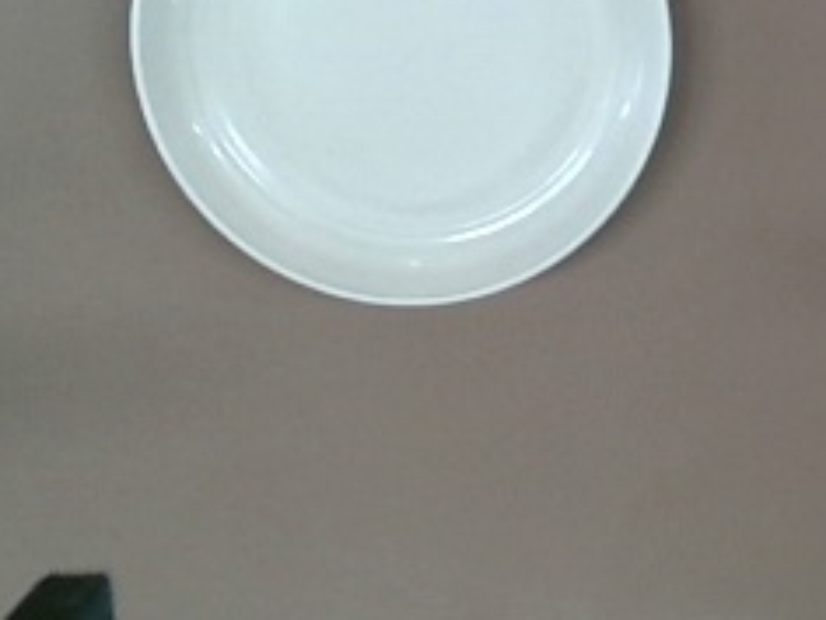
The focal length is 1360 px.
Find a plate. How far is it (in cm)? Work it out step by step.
Position in the image: (400, 8)
Endpoints: (131, 40), (670, 40)
Span in pixels = 670 − 131 = 539 px
Actual span ≈ 20.0 cm
Distance = focal length × actual span / span in pixels = 1360 × 20.0 / 539 = 50.5 cm
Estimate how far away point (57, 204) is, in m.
0.54
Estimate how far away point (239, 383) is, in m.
0.56
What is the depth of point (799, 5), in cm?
52.1
